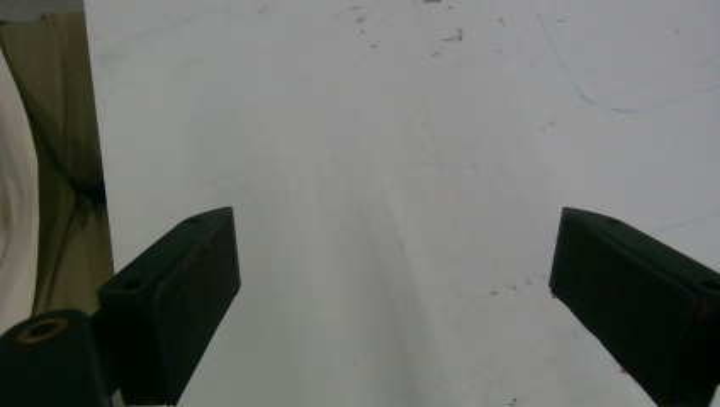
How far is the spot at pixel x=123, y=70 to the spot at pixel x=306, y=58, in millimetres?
124 millimetres
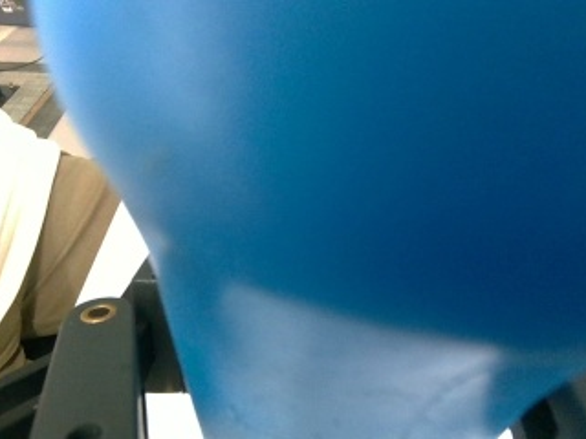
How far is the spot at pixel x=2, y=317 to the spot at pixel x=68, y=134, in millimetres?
1180 millimetres
